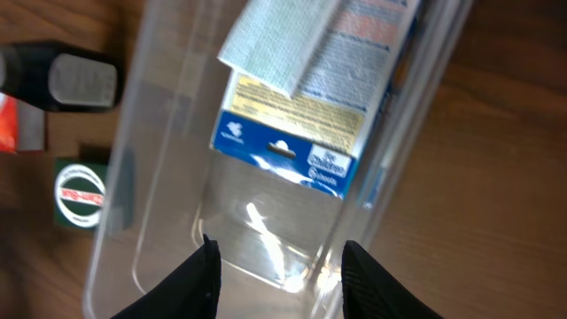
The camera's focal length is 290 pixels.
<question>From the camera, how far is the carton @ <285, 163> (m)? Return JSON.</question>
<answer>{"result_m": 0.195}</answer>
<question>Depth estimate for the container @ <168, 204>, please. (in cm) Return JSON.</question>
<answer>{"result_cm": 25.9}</answer>
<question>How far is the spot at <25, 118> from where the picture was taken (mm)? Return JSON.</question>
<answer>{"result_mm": 259}</answer>
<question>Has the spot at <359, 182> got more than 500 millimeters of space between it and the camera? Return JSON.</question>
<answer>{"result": false}</answer>
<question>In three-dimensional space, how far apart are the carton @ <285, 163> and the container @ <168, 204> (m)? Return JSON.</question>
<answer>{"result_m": 0.128}</answer>
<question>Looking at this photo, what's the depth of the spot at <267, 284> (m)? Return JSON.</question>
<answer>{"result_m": 0.245}</answer>
